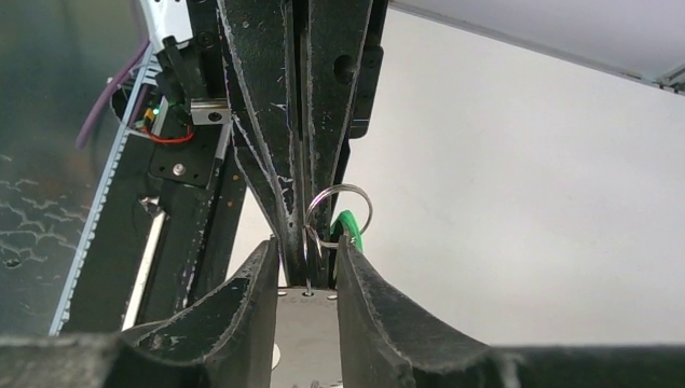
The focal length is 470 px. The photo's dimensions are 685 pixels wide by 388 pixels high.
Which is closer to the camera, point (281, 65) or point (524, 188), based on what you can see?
point (281, 65)

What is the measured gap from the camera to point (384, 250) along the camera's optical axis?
23.13 inches

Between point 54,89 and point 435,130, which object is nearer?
point 54,89

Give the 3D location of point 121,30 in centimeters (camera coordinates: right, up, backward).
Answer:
(-28.6, 21.1, -58.1)

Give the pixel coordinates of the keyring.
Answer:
[368,215]

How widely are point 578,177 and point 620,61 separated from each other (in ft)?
0.949

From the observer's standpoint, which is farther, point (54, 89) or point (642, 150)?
point (642, 150)

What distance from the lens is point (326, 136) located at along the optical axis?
0.153 m

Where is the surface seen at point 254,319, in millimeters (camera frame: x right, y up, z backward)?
(-16, -23, -83)

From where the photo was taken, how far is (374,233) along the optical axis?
591mm

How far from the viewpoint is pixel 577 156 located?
71.6cm

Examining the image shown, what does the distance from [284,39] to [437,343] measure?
10.5 centimetres

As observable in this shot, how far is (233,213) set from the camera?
0.558 metres

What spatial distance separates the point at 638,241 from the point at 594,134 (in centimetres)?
17.1

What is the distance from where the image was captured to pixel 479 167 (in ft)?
2.181

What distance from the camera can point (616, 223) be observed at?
69.6 centimetres

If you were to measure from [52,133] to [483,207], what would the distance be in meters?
0.552

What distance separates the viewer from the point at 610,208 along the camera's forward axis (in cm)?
70.1
